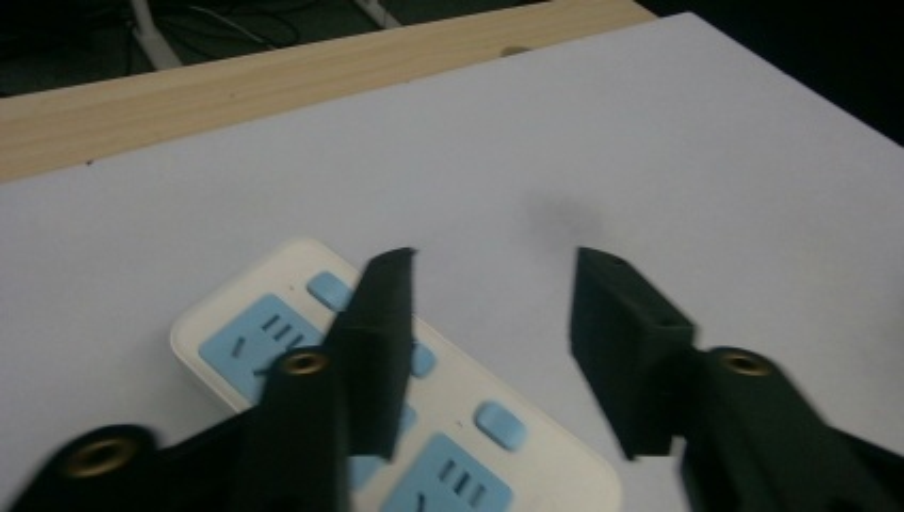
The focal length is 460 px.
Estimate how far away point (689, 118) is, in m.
0.39
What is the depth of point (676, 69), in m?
0.44
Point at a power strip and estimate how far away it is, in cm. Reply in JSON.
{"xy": [487, 457], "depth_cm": 16.2}
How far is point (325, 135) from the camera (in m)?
0.28
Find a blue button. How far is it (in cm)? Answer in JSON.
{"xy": [497, 421], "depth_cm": 17.0}
